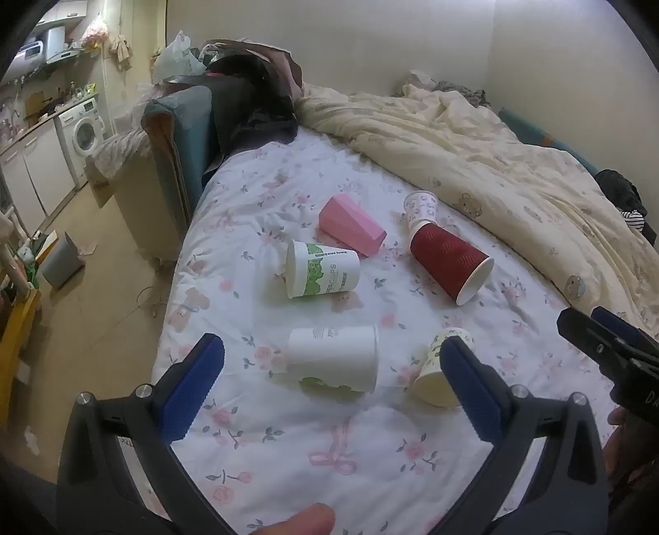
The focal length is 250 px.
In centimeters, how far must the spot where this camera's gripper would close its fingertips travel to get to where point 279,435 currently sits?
15.6

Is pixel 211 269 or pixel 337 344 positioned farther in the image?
pixel 211 269

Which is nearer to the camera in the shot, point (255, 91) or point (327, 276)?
point (327, 276)

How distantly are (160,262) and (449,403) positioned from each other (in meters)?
1.078

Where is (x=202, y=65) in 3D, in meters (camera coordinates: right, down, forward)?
(-0.542, -0.837, 0.718)

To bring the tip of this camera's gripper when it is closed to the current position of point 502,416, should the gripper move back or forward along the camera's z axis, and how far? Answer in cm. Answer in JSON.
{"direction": "back", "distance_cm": 7.7}

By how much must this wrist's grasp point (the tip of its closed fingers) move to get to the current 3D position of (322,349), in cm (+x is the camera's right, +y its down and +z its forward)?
(-0.7, 4.1, 8.5)

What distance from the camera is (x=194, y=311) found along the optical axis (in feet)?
0.865

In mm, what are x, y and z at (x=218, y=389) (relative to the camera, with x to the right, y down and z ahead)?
(-115, 128, 218)

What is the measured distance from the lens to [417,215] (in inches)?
16.20

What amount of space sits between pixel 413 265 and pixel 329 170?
0.301 meters

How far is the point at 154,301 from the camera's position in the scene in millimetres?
796

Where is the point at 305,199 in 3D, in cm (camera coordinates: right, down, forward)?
(-4.8, -12.1, 46.5)

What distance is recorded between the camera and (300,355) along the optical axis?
0.709 ft

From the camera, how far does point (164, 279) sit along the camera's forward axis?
0.860m

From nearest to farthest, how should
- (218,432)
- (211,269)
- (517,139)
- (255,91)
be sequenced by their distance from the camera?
(218,432) → (211,269) → (255,91) → (517,139)

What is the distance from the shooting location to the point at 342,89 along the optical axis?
3.970ft

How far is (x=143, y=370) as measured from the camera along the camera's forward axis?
2.033 ft

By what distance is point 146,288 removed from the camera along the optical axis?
0.826 meters

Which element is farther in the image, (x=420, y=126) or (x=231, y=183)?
(x=420, y=126)

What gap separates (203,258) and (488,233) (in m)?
0.528

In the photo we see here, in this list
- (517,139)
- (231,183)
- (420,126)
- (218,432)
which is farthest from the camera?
(517,139)

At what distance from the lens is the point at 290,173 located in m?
0.521

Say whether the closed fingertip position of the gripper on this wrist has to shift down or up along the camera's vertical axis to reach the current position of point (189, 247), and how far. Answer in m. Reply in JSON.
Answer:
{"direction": "up", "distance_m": 0.061}

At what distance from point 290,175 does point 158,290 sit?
727 millimetres

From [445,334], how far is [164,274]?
1.020 meters

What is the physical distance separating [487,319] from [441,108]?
1083 millimetres
